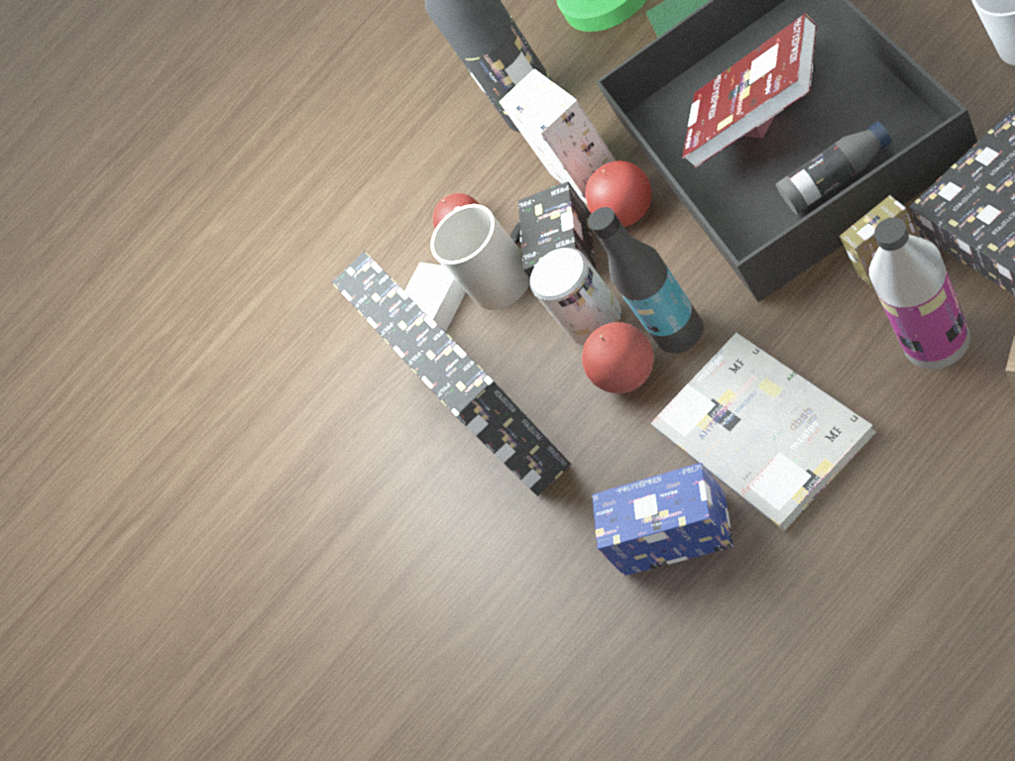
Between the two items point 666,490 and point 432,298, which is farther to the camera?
point 432,298

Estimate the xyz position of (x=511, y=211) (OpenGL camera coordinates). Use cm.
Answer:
(0.6, 23.0, -182.4)

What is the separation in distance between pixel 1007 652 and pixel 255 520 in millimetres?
951

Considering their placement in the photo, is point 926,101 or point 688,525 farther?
point 926,101

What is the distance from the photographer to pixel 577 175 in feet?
5.625

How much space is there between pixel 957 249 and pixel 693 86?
48.3 cm

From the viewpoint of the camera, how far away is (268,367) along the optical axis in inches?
74.61

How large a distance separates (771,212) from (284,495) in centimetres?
71.8

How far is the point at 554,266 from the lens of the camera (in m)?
1.582

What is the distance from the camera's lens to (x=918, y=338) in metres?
1.362

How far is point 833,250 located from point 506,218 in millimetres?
475

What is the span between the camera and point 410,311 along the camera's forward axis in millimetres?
1527

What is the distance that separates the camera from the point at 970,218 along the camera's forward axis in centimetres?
141.4

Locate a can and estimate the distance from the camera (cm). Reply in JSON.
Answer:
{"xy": [574, 293], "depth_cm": 155.7}

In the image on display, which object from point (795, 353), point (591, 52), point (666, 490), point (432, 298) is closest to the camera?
point (666, 490)

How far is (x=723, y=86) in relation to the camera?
1.654m

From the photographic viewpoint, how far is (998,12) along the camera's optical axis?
155.5cm

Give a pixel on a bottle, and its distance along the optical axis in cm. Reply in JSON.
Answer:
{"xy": [832, 167], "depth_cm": 155.2}

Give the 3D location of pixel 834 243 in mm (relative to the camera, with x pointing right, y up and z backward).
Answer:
(374, 157, -1533)
